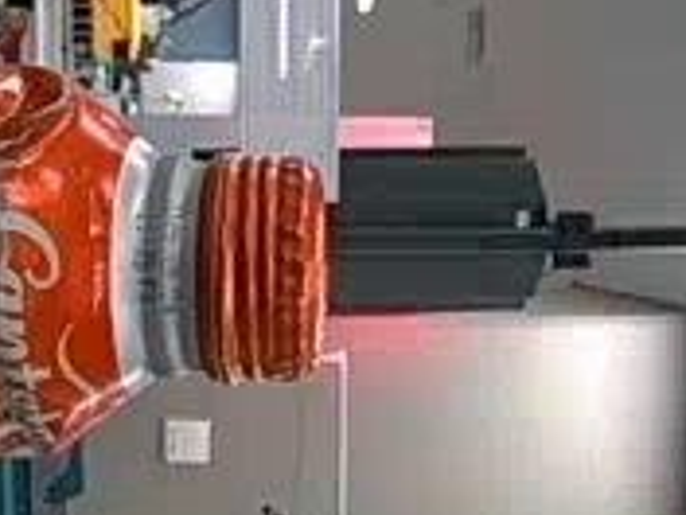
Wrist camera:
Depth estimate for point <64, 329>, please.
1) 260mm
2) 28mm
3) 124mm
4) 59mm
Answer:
3)
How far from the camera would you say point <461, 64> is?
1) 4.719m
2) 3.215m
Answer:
1)
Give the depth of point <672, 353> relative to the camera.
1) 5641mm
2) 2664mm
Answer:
2)
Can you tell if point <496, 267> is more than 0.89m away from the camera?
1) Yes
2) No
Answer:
1)
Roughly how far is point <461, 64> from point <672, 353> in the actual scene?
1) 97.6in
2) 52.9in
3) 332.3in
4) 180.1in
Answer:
1)
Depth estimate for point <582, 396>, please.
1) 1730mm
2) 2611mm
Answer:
2)
